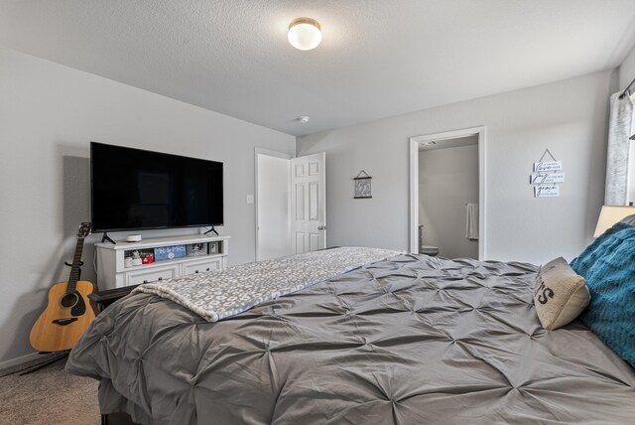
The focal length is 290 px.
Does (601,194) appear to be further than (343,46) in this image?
Yes

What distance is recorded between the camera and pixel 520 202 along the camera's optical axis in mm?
3152

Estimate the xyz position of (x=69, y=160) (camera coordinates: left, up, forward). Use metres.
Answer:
(2.23, 0.47, 2.59)

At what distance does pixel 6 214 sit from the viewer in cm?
229

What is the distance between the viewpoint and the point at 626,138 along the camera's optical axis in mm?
2453

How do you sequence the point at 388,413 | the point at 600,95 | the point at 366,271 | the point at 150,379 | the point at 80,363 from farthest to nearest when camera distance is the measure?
the point at 600,95 → the point at 366,271 → the point at 80,363 → the point at 150,379 → the point at 388,413

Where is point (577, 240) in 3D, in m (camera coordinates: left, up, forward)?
(-2.63, -0.29, 2.91)

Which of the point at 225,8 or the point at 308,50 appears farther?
the point at 308,50

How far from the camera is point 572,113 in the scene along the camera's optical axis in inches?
114

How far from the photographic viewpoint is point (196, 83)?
2900mm

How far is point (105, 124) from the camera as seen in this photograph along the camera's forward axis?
282 centimetres

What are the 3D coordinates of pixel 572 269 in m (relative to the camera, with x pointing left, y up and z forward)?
(-1.11, -0.25, 1.25)

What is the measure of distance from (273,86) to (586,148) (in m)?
3.18

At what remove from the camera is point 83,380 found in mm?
2061

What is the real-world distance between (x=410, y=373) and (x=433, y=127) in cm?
356

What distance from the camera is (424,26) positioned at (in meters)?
2.03

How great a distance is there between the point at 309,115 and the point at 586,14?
2755 mm

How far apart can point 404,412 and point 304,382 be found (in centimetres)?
25

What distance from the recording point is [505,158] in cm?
323

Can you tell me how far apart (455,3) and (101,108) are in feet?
10.3

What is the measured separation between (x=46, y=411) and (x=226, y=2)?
2728 millimetres

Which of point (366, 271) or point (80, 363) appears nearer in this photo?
point (80, 363)

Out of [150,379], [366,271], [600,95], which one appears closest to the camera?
[150,379]
